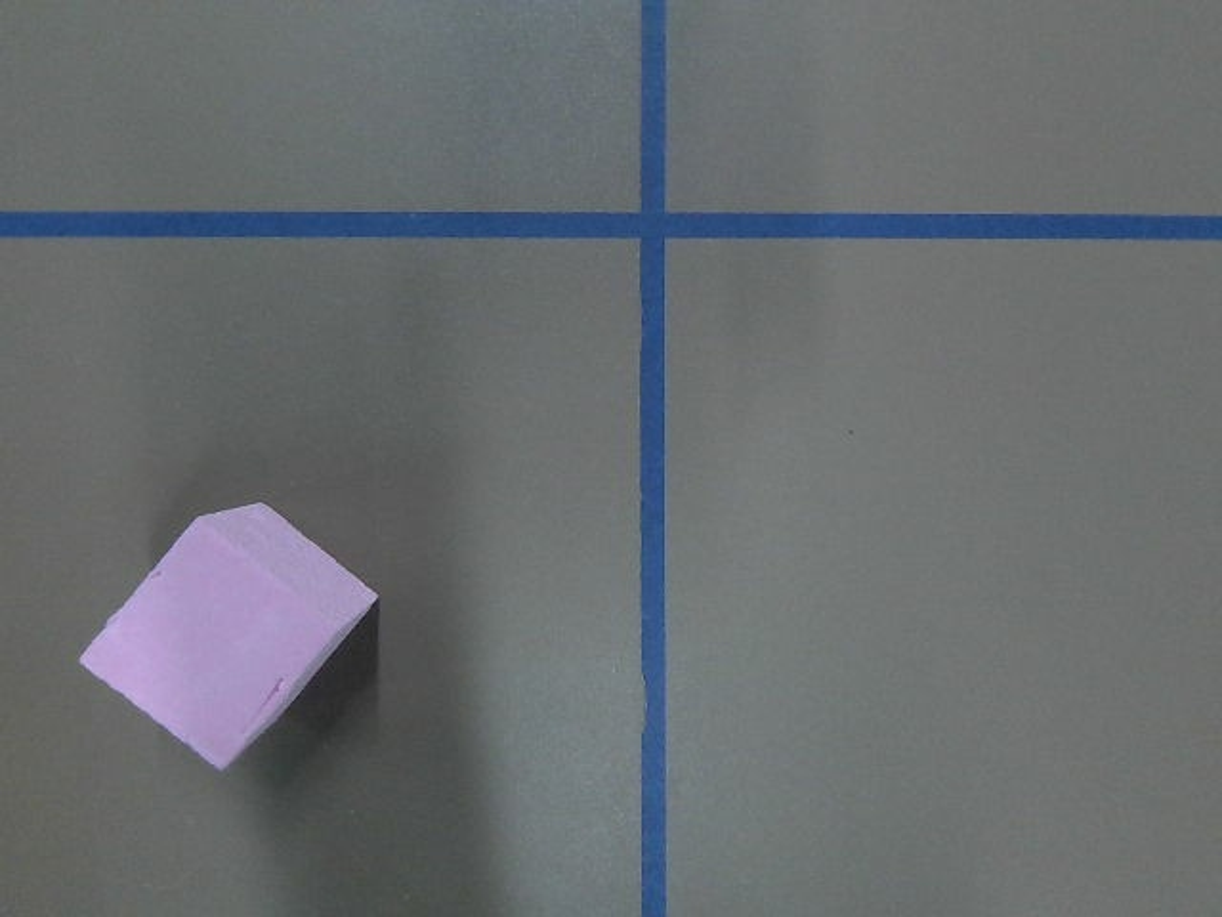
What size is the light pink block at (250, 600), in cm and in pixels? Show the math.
Actual size ≈ 7.9 cm
Opposite edges: (153, 716), (303, 538)
Size in the image = sqrt((303 - 153)^2 + (716 - 538)^2) = 233 px
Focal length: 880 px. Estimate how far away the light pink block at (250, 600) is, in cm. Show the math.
Depth = focal length * actual size / size in the image = 880 * 7.9 / 233 = 29.8 cm
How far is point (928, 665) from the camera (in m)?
0.362
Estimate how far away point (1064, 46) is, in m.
0.355
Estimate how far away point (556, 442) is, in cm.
35.3
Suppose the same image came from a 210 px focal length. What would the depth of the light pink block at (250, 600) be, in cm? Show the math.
Depth = focal length * actual size / size in the image = 210 * 7.9 / 233 = 7.1 cm
